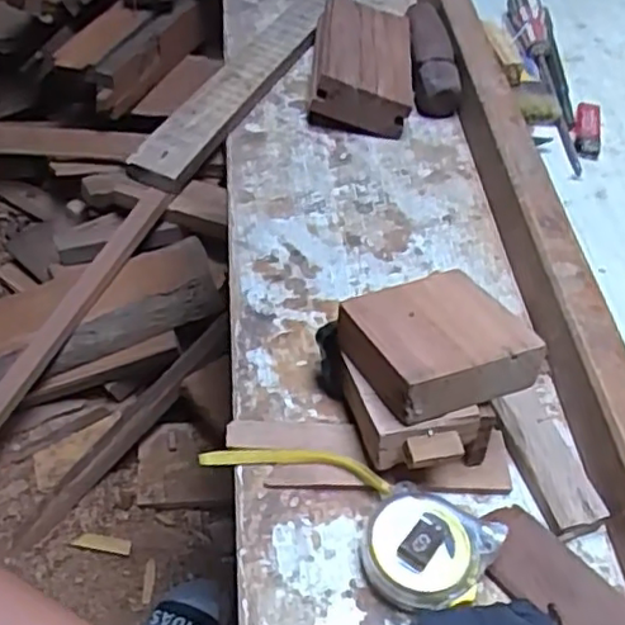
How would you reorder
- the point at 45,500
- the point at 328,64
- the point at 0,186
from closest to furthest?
the point at 328,64 → the point at 45,500 → the point at 0,186

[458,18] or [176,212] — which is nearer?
[458,18]

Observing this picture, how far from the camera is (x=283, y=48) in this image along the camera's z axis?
76.3 cm

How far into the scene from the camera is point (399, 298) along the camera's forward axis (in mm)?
484

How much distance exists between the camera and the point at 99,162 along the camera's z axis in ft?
4.925

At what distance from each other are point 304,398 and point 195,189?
99.1 centimetres

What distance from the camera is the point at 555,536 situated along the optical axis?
1.510ft

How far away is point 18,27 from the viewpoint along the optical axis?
170.4 cm

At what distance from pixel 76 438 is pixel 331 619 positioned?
0.966 meters

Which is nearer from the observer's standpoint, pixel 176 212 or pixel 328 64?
pixel 328 64

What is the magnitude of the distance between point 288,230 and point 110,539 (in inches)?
29.80

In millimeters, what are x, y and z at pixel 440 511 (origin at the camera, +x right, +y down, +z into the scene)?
(75, 116, 437)

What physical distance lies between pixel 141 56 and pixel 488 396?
4.461 ft

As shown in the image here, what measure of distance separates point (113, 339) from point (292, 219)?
28.81 inches

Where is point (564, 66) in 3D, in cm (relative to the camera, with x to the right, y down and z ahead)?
(26.2, -25.6, 82.7)

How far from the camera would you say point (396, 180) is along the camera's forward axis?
2.246 feet

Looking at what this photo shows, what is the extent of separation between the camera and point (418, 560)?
41.4 centimetres

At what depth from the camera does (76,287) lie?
53.24 inches

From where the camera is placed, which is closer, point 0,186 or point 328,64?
point 328,64

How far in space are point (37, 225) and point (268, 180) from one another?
41.69 inches

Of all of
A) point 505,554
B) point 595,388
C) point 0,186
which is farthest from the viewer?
point 0,186

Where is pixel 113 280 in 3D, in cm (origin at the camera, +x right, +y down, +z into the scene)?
(-35.4, -5.6, 131.9)

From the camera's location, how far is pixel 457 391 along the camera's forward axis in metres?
0.443
